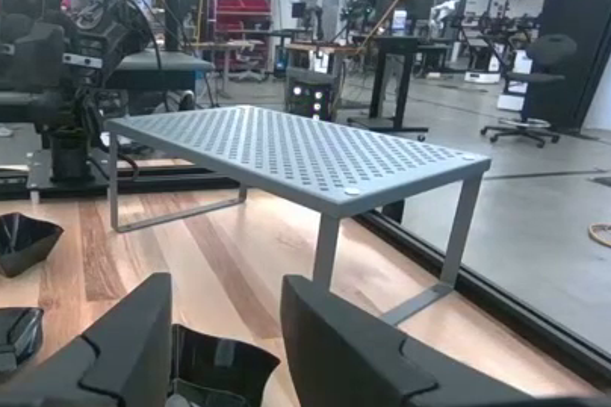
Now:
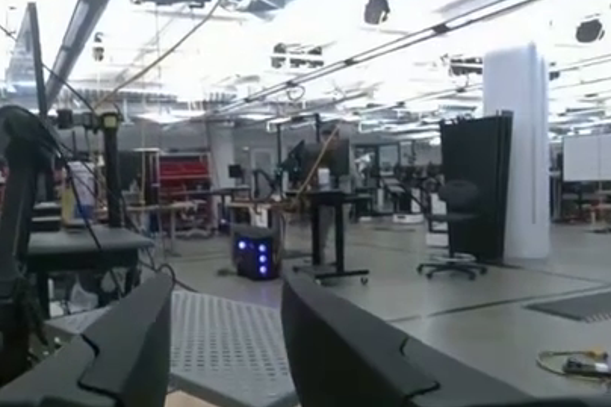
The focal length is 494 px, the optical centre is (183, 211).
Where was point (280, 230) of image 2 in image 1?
[340, 78]
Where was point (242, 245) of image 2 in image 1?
[297, 91]
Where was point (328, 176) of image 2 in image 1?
[405, 20]
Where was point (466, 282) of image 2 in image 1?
[533, 149]
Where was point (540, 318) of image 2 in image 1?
[606, 192]
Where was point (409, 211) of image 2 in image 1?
[485, 69]
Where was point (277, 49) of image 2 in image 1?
out of view
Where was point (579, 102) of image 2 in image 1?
out of view
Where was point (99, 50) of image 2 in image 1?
out of view
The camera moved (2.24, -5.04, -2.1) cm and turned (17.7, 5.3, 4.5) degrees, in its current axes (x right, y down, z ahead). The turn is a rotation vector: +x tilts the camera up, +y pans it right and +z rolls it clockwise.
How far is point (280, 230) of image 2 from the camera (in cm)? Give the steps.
Same point in image 1: (340, 78)
Lens distortion: small
Without the rotation = (340, 78) rotated by (-17.7, -5.3, -4.5) degrees = (282, 226)
Shift in y = 226 - 230 = -4 px, too small to triangulate
Depth ~ 503.3 cm
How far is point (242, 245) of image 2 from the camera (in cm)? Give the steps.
Same point in image 1: (297, 91)
Lens distortion: small
Without the rotation = (297, 91) rotated by (-17.7, -5.3, -4.5) degrees = (244, 240)
Shift in y = 240 - 245 = -5 px, too small to triangulate
Depth ~ 506.8 cm
